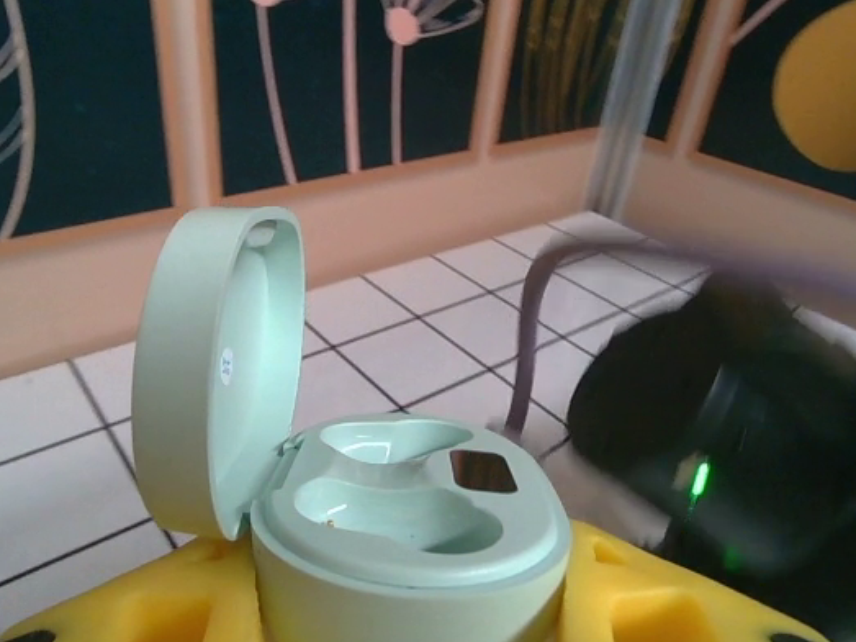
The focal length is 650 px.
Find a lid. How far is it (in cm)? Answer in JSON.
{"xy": [187, 339], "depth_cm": 6.2}
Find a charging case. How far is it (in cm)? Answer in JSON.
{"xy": [409, 585], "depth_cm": 6.4}
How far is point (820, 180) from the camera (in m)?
0.727
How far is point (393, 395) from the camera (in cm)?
53.3
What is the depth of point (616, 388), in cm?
19.6
